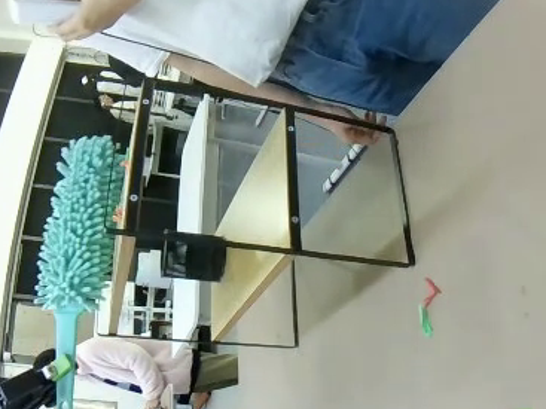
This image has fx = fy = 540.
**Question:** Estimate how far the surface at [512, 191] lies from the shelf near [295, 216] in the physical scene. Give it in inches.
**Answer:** ~9.3 in

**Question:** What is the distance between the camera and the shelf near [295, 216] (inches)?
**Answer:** 23.3 in.

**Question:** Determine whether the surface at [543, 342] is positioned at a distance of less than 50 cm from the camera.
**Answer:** Yep

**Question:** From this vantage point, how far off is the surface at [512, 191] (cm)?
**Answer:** Estimated at 47.6 cm.

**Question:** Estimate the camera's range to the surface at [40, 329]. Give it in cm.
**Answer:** It's about 582.2 cm away.

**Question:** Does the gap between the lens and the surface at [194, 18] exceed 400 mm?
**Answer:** Yep

